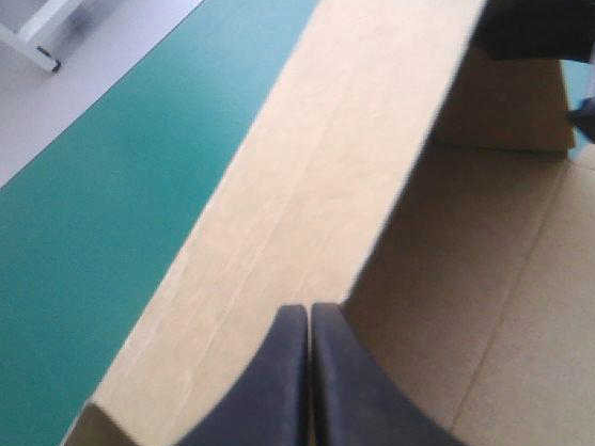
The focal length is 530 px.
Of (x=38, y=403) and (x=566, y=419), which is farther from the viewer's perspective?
(x=38, y=403)

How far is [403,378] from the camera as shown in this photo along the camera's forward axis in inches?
14.46

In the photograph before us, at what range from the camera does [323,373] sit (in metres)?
0.09

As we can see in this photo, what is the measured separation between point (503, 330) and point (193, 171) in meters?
0.32

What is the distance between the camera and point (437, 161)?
1.336ft

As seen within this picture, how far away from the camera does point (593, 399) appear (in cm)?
31.5

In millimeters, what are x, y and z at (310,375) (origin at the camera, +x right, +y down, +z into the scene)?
(3, 30, 105)

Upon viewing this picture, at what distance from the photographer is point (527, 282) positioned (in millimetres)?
357

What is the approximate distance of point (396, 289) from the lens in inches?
15.37

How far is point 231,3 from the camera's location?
0.59 metres

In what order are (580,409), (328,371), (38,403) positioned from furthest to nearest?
(38,403) → (580,409) → (328,371)

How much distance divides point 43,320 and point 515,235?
0.47m

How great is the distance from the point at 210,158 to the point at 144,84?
0.16 m

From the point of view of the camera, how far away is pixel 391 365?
14.73 inches

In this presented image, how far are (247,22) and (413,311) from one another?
361mm

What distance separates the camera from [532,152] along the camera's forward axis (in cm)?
37.5

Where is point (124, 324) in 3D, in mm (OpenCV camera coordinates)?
(-164, 96, 509)

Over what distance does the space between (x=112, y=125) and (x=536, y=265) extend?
47.9 centimetres

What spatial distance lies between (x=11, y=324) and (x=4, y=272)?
7.3cm

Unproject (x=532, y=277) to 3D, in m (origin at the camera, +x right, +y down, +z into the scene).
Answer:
(0.157, 0.037, 0.356)

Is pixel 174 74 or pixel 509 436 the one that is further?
pixel 174 74

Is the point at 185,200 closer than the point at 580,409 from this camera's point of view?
No

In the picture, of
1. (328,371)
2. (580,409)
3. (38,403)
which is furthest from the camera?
(38,403)
